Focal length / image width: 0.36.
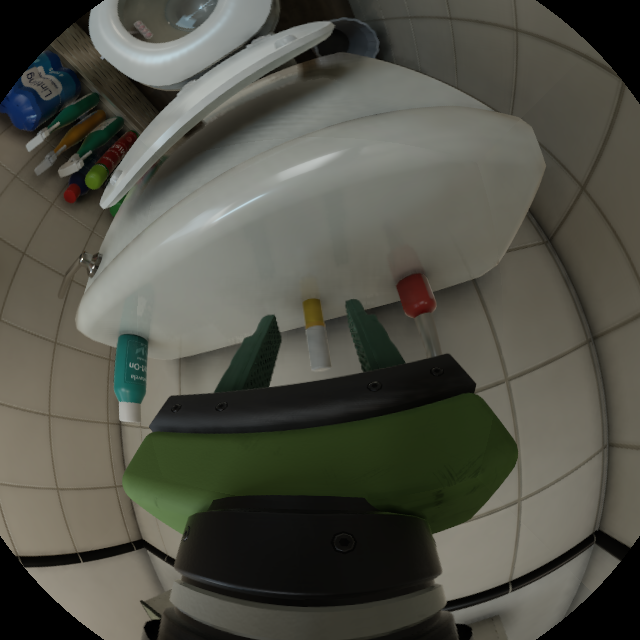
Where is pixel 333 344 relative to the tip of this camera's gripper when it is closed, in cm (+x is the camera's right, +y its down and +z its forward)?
(2.2, 2.8, 8.4)

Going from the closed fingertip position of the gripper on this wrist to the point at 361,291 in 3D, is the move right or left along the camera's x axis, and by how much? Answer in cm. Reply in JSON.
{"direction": "right", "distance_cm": 4.3}

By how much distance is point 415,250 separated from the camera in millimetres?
156

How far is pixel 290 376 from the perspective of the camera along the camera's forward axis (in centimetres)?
27.4

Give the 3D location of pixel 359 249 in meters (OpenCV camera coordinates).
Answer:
(0.026, -0.047, 0.149)

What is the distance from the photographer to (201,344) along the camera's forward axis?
0.271 m

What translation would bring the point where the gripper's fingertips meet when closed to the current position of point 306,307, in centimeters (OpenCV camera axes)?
(-0.6, -1.2, 1.7)

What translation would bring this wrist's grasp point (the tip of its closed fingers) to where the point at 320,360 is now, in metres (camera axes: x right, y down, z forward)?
(0.006, 0.031, -0.002)

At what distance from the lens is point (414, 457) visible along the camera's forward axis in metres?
0.041

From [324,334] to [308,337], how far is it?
0.014m

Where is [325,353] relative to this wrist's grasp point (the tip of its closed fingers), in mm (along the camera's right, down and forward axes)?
(11, 26, 1)

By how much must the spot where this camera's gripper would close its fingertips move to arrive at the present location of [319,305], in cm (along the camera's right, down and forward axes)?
(0.6, -1.4, 1.9)

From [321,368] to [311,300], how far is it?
6.0 cm

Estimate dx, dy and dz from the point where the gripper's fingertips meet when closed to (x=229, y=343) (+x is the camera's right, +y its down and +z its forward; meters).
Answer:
(-0.110, 0.029, 0.096)

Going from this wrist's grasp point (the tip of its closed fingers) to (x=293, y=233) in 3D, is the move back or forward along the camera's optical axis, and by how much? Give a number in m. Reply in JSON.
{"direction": "back", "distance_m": 0.060}

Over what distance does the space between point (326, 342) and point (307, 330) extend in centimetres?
1.9

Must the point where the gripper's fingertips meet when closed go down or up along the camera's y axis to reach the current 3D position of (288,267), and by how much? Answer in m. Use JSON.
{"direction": "up", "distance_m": 0.037}

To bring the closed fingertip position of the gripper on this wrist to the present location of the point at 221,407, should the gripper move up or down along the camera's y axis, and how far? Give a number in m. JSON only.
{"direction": "down", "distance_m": 0.028}

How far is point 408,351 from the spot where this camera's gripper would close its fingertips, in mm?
120

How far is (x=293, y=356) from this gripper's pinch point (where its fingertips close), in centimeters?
10.8
